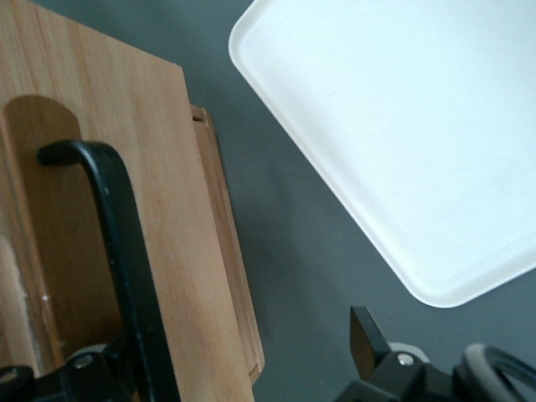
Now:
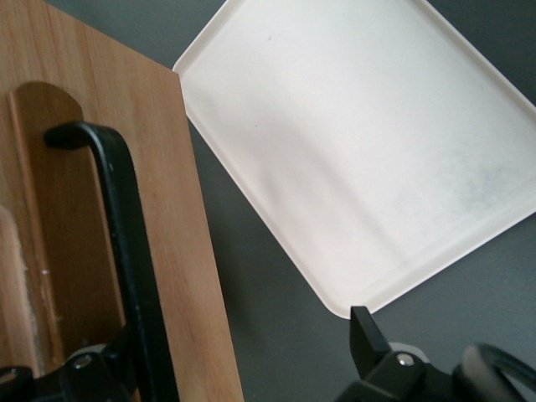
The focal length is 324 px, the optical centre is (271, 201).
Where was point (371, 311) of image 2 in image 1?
[465, 299]
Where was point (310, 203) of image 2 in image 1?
[394, 181]
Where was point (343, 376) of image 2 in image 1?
hidden
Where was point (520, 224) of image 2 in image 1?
out of view
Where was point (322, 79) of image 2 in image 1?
[414, 38]
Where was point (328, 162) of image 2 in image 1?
[418, 134]
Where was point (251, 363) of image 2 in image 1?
[319, 349]
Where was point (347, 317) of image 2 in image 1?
[435, 305]
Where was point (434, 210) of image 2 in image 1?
out of view
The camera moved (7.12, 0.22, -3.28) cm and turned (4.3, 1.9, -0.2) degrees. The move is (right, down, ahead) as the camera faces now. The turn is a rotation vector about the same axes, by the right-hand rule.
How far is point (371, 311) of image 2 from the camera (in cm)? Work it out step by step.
Match in image 1: (465, 299)
Lens distortion: small
With the camera's turn undone = (465, 299) rotated by (-4.3, -1.9, 0.2) degrees = (455, 325)
Parallax in x = 455 - 371 = 84 px
Pixels from centre = 455 - 271 = 184 px
Depth = (focal length * move right - pixels from centre * move ahead) / parallax = (324 * 7.12 - 184 * (-3.28)) / 84 = (2306.88 - (-603.52)) / 84 = 2910.4 / 84 = 34.6 cm
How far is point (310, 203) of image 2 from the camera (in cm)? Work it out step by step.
Match in image 1: (394, 181)
Lens distortion: small
With the camera's turn undone = (394, 181) rotated by (-4.3, -1.9, 0.2) degrees = (382, 206)
Parallax in x = 382 - 310 = 72 px
Pixels from centre = 382 - 271 = 111 px
Depth = (focal length * move right - pixels from centre * move ahead) / parallax = (324 * 7.12 - 111 * (-3.28)) / 72 = (2306.88 - (-364.08)) / 72 = 2670.96 / 72 = 37.1 cm
